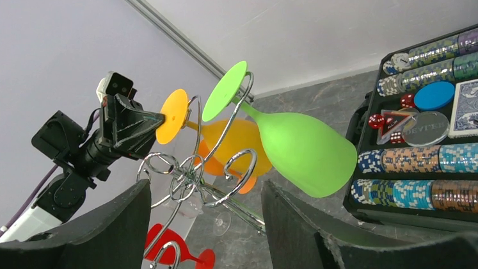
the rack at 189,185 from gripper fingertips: 17.1 cm.
